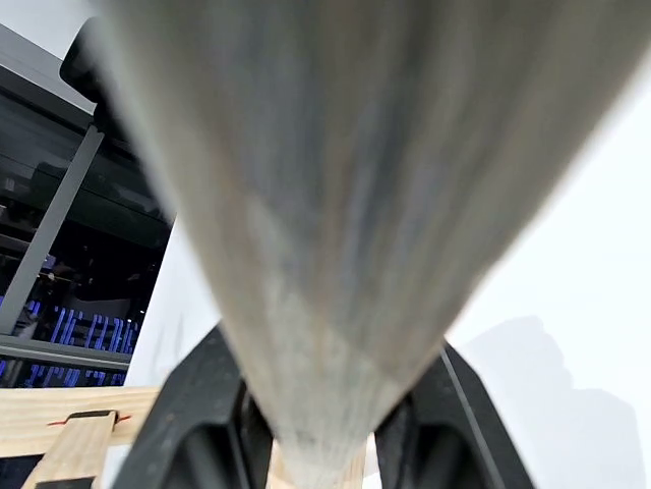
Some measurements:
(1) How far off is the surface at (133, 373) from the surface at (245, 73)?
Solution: 61.2 centimetres
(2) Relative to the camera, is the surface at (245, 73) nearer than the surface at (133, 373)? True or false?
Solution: true
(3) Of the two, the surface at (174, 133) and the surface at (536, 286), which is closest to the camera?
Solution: the surface at (174, 133)
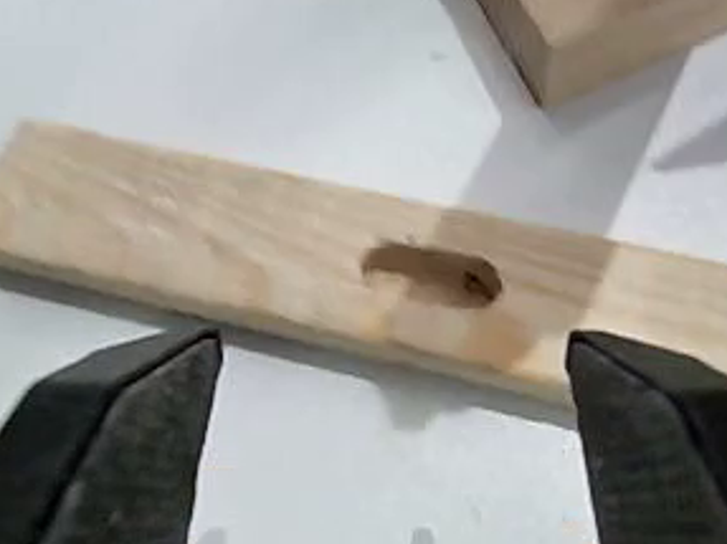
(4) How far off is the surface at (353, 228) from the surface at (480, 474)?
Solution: 6.3 centimetres
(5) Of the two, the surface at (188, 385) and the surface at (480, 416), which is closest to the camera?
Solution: the surface at (188, 385)
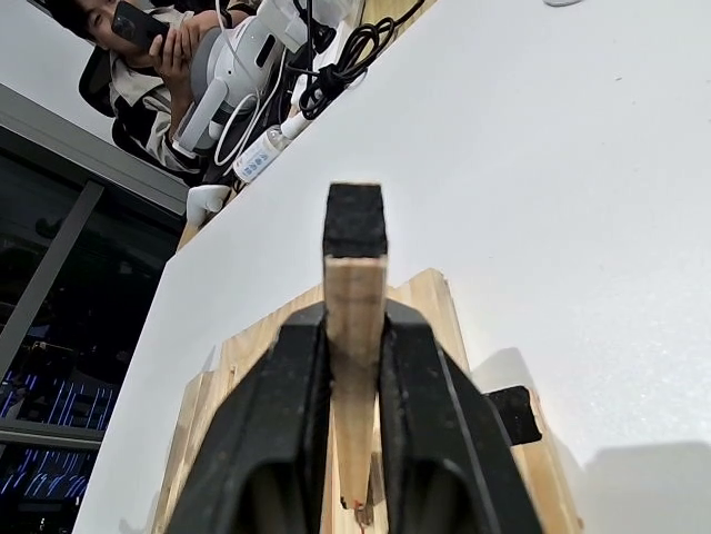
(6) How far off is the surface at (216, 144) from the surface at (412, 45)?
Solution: 50.9 centimetres
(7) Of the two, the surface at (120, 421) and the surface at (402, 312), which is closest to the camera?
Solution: the surface at (402, 312)
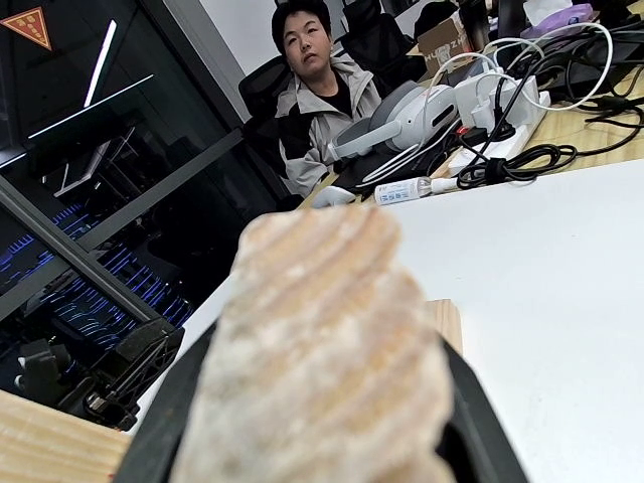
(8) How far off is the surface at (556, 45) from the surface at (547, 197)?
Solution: 34.7 centimetres
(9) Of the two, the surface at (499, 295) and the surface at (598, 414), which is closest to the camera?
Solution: the surface at (598, 414)
